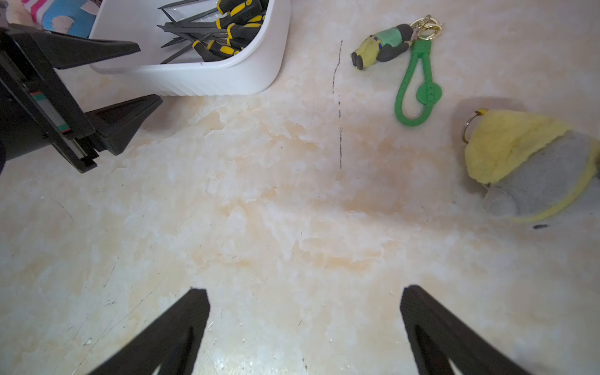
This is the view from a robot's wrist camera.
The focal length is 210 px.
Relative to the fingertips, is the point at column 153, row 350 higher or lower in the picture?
In the picture, the point at column 153, row 350 appears lower than the fingertips.
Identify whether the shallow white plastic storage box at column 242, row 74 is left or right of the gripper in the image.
For alignment with the shallow white plastic storage box, the direction of travel is left.
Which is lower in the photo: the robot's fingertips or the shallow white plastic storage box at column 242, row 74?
The robot's fingertips are lower in the photo.
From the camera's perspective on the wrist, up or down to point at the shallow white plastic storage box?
For the fingers to point right at the shallow white plastic storage box, the wrist-cam view says move up.
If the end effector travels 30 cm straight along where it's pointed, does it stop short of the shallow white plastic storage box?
no
